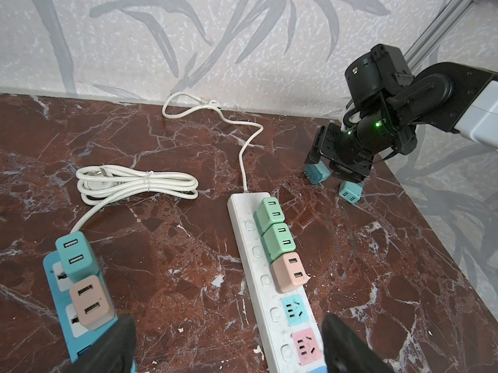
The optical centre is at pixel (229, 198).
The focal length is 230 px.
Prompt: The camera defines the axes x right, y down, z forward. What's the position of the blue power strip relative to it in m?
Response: -0.157, 0.140, 0.232

